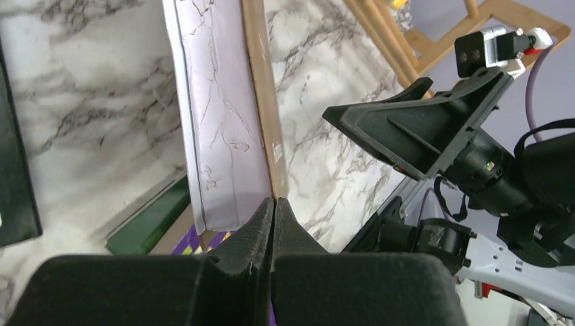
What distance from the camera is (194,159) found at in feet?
0.453

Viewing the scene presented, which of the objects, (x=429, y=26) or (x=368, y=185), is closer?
(x=368, y=185)

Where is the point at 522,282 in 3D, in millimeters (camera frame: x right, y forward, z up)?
(323, 403, -161)

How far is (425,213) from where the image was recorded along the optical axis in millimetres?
728

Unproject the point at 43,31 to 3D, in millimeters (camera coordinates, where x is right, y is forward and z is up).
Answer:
(-161, 189, 88)

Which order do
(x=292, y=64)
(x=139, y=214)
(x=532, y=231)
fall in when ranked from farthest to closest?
(x=292, y=64)
(x=532, y=231)
(x=139, y=214)

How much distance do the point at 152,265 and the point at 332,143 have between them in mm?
410

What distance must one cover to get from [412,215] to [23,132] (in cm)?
67.3

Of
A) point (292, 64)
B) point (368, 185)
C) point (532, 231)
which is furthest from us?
point (368, 185)

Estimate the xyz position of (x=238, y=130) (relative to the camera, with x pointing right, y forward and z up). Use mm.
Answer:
(-25, 143, 17)

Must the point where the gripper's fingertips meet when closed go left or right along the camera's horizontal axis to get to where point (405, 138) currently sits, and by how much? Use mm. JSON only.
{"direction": "right", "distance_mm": 99}

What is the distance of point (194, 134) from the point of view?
0.137m

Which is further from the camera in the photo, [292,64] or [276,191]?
[292,64]

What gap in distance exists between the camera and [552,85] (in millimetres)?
532

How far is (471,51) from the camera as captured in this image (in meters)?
0.273

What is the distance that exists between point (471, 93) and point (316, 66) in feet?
0.692

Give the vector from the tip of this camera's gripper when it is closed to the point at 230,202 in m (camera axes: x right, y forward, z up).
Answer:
(-0.023, 0.001, 0.001)

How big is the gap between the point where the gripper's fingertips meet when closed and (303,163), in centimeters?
24.1

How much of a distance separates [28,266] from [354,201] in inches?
16.13

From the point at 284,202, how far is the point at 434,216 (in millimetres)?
756

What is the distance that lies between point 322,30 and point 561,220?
33.7 cm

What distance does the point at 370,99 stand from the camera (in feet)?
1.652

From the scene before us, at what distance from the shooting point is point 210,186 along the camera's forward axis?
0.144 meters

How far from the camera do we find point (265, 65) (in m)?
0.137

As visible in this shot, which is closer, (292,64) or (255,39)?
(255,39)

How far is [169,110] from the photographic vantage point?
253mm

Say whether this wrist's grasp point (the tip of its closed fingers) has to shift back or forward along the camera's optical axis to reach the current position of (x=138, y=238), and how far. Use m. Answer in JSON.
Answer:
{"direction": "forward", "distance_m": 0.078}
